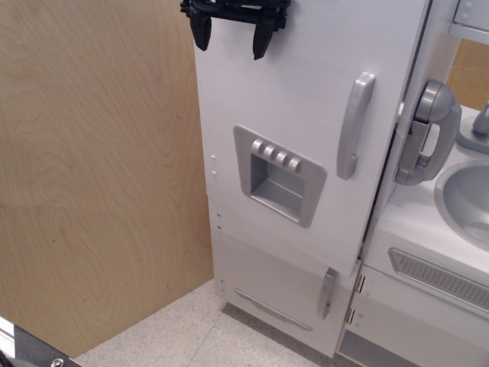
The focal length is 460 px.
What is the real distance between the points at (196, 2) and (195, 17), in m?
0.013
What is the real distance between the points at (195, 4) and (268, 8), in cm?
7.0
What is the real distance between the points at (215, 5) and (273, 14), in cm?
5.7
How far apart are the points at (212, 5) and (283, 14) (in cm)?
6.9
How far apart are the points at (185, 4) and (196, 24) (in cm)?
2.1
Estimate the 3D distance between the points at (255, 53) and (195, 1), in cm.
8.0
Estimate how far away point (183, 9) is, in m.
0.445
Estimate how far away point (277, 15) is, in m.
0.445
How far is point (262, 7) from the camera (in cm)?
42.5
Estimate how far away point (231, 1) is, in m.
0.420
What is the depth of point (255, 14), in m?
0.444
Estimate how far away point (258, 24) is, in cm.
44.3
